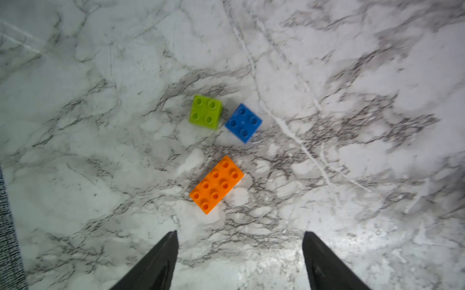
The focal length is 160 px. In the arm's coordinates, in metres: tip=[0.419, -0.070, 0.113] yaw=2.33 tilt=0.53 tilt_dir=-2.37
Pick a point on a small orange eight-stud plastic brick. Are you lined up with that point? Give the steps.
Small orange eight-stud plastic brick: at (225, 175)
Going straight down, the gripper lands at: (238, 196)
Error right in the picture ~ -0.015 m
Error up in the picture ~ 0.025 m
Picture right, in the arm's axes = (cos(yaw), sin(yaw)) = (cos(2.33), sin(2.33)) = (-0.688, 0.725)
Picture up, in the arm's axes = (-sin(yaw), cos(yaw)) = (-0.725, -0.688)
Move = error right * picture right + error up * picture up = -0.015 * (-0.688, 0.725) + 0.025 * (-0.725, -0.688) = (-0.008, -0.028) m
New position = tip + move = (0.419, -0.070) + (-0.008, -0.028) = (0.411, -0.098) m
Distance to move = sqrt((-0.008)**2 + (-0.028)**2) = 0.029 m
Lined up (within 0.02 m)? 0.029 >= 0.02, so no
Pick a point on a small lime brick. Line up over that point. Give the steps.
Small lime brick: at (205, 112)
Going straight down, the gripper lands at: (238, 196)
Error right in the picture ~ -0.036 m
Error up in the picture ~ 0.093 m
Picture right, in the arm's axes = (cos(yaw), sin(yaw)) = (cos(2.33), sin(2.33)) = (-0.688, 0.725)
Picture up, in the arm's axes = (-sin(yaw), cos(yaw)) = (-0.725, -0.688)
Move = error right * picture right + error up * picture up = -0.036 * (-0.688, 0.725) + 0.093 * (-0.725, -0.688) = (-0.043, -0.090) m
New position = tip + move = (0.419, -0.070) + (-0.043, -0.090) = (0.376, -0.160) m
Distance to move = sqrt((-0.043)**2 + (-0.090)**2) = 0.100 m
Lined up before moving (within 0.02 m)? 0.100 >= 0.02, so no
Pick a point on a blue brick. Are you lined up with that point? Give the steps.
Blue brick: at (243, 124)
Going straight down, the gripper lands at: (238, 196)
Error right in the picture ~ 0.006 m
Error up in the picture ~ 0.080 m
Picture right, in the arm's axes = (cos(yaw), sin(yaw)) = (cos(2.33), sin(2.33)) = (-0.688, 0.725)
Picture up, in the arm's axes = (-sin(yaw), cos(yaw)) = (-0.725, -0.688)
Move = error right * picture right + error up * picture up = 0.006 * (-0.688, 0.725) + 0.080 * (-0.725, -0.688) = (-0.062, -0.051) m
New position = tip + move = (0.419, -0.070) + (-0.062, -0.051) = (0.357, -0.121) m
Distance to move = sqrt((-0.062)**2 + (-0.051)**2) = 0.080 m
Lined up (within 0.02 m)? 0.080 >= 0.02, so no
